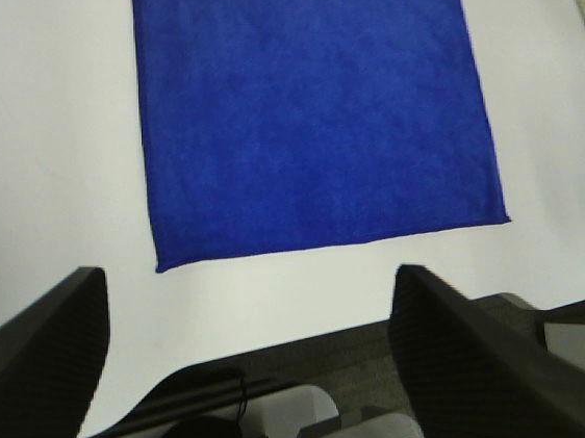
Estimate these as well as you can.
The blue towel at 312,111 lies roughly 11.3 in from the fingertips.
